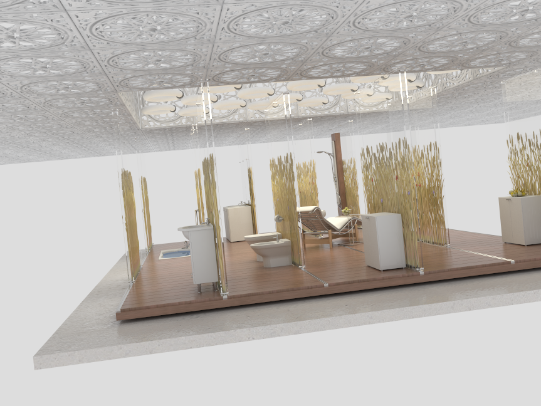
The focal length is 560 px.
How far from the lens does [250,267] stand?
876cm

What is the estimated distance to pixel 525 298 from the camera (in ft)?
20.5

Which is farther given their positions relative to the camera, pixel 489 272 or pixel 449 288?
pixel 489 272

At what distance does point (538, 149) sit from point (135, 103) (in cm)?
765

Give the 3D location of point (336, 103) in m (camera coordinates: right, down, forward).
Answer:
(1.59, -2.42, 13.42)

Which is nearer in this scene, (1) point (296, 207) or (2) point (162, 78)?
(2) point (162, 78)

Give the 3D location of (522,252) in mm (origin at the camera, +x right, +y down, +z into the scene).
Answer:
(3533, 689, 7863)

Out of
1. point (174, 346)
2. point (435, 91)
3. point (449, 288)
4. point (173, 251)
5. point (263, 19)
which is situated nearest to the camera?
point (263, 19)

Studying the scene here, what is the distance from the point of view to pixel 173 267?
9574 millimetres

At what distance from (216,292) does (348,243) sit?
4360mm

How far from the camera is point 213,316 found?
643cm

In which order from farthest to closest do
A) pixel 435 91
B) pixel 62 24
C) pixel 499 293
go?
pixel 435 91 → pixel 499 293 → pixel 62 24

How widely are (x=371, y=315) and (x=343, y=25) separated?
3018mm

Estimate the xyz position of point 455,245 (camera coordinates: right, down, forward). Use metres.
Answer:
(3.00, 0.70, 9.08)

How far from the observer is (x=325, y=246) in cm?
1059

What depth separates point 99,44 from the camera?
5346 millimetres

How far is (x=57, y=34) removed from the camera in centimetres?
489

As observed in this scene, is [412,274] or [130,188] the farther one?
[130,188]

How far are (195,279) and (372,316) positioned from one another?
2.28m

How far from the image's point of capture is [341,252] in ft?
31.5

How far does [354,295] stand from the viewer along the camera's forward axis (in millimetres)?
6836

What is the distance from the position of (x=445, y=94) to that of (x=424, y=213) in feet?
10.7

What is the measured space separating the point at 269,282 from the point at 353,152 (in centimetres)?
678
